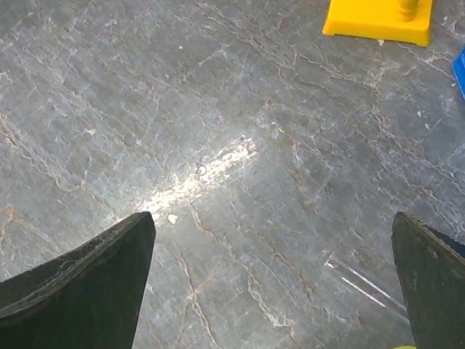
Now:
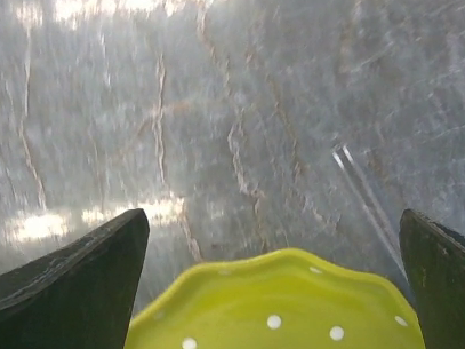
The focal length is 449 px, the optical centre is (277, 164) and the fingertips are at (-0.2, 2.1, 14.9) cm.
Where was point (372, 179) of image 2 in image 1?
[368, 271]
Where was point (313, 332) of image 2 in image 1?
out of view
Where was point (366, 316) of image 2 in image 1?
out of view
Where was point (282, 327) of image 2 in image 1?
out of view
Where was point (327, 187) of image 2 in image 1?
[337, 293]
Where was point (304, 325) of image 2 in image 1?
out of view
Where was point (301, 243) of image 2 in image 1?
[338, 347]
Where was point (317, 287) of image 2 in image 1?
out of view
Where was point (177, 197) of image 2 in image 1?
out of view
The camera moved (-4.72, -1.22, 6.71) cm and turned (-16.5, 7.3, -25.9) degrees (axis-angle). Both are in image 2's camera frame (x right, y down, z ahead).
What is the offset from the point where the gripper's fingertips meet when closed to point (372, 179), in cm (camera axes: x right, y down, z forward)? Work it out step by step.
Match in image 1: (368, 271)
Lens distortion: small
Without the rotation = (368, 271) rotated by (16.5, -7.3, 25.9) degrees = (284, 158)
Parallax in x = 284 − 372 = -88 px
Pixels from centre = 284 − 277 = 7 px
Depth = (focal length × move right − pixels from centre × move ahead) ÷ parallax = (449 × (-4.72) − 7 × 6.71) ÷ (-88) = (-2119.28 − 46.97) ÷ (-88) = -2166.25 ÷ (-88) = 24.6 cm
Right of the camera = (x − centre x) × depth ÷ focal length = (372 − 277) × 24.6 ÷ 449 = 5.2 cm
Down from the camera = (y − centre y) × depth ÷ focal length = (179 − 164) × 24.6 ÷ 449 = 0.8 cm
From the fingertips = (right, down, depth) − fingertips = (5.2, 0.8, 24.6) − (-0.2, 2.1, 14.9) = (5.4, -1.3, 9.7) cm
Would the fingertips close on that exact spot? no
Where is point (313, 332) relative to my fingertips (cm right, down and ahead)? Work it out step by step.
Match in image 1: out of view, so can't triangulate
Depth ≈ 24.0 cm
Right of the camera = (x − centre x) × depth ÷ focal length = (313 − 277) × 24.0 ÷ 449 = 1.9 cm
Down from the camera = (y − centre y) × depth ÷ focal length = (332 − 164) × 24.0 ÷ 449 = 9.0 cm
From the fingertips = (right, down, depth) − fingertips = (1.9, 9.0, 24.0) − (-0.2, 2.1, 14.9) = (2.1, 6.9, 9.1) cm
Would the fingertips close on that exact spot? no
